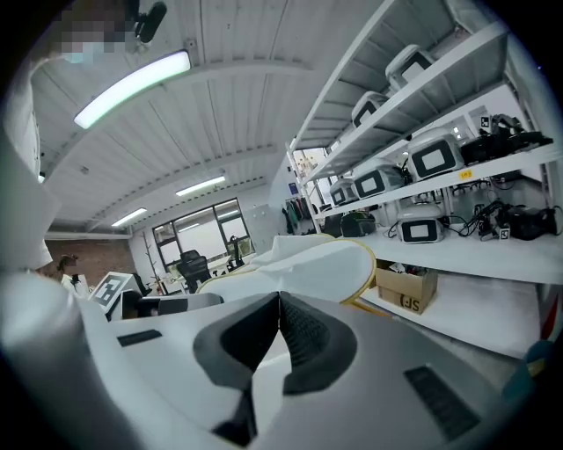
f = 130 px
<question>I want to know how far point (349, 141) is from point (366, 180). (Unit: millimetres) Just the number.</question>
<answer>296</answer>
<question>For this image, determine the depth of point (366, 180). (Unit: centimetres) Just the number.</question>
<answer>82.2</answer>
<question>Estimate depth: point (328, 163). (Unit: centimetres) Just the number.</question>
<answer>100.9</answer>
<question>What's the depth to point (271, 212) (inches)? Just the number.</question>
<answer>170.4</answer>
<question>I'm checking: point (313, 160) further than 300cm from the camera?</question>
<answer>No.</answer>
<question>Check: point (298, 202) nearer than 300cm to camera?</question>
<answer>No.</answer>
